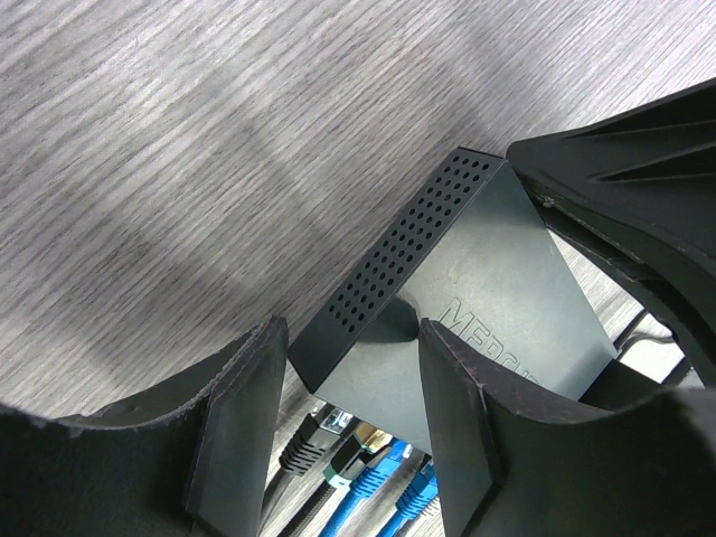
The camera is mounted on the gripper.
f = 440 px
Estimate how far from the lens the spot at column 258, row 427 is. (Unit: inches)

4.5 in

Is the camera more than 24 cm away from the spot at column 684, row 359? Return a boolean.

true

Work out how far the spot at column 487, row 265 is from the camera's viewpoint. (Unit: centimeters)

15.7 cm

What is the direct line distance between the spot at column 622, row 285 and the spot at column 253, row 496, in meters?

0.132 m

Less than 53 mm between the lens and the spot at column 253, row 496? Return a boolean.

false

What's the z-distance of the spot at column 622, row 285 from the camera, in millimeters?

148 mm

